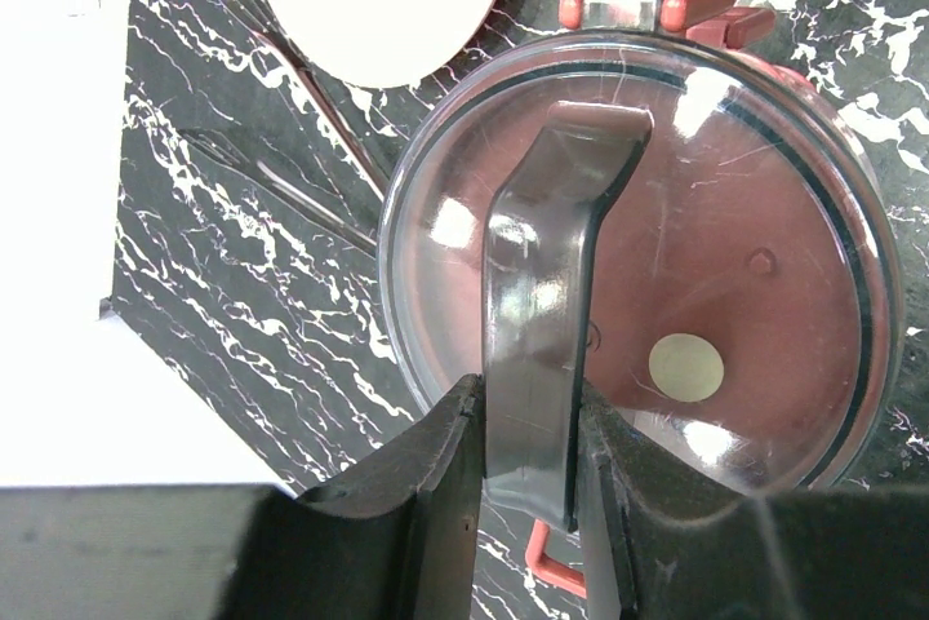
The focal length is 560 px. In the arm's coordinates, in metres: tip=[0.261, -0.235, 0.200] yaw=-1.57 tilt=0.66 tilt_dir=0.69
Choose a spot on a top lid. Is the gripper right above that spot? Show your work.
Top lid: pixel (742, 355)
Where the gripper would land: (684, 230)
Error right in the picture ≈ 0.051 m
Error up in the picture ≈ 0.009 m, ignoring height (the point only appears below the landing spot because of the viewpoint)
Picture right, in the arm's axes = (cos(yaw), sin(yaw)) = (cos(-1.57), sin(-1.57)) = (0.001, -1.000)
Picture up, in the arm's axes = (-sin(yaw), cos(yaw)) = (1.000, 0.001)
Move = error right · picture right + error up · picture up = 0.051 · (0.001, -1.000) + 0.009 · (1.000, 0.001) = (0.009, -0.051) m
Goal = tip + move = (0.261, -0.235) + (0.009, -0.051) = (0.270, -0.286) m
Distance to move = √(0.009² + (-0.051)²) = 0.052 m
Lined up (within 0.02 m)? 0.052 ≥ 0.02, so no
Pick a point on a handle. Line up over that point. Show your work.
Handle: pixel (564, 186)
Where the gripper would land: (684, 230)
Error right in the picture ≈ 0.015 m, ignoring height (the point only appears left of the landing spot because of the viewpoint)
Error up in the picture ≈ 0.055 m
Picture right, in the arm's axes = (cos(yaw), sin(yaw)) = (cos(-1.57), sin(-1.57)) = (0.001, -1.000)
Picture up, in the arm's axes = (-sin(yaw), cos(yaw)) = (1.000, 0.001)
Move = error right · picture right + error up · picture up = 0.015 · (0.001, -1.000) + 0.055 · (1.000, 0.001) = (0.055, -0.015) m
Goal = tip + move = (0.261, -0.235) + (0.055, -0.015) = (0.316, -0.250) m
Distance to move = √(0.055² + (-0.015)²) = 0.057 m
Already lined up (within 0.02 m)? 0.057 ≥ 0.02, so no
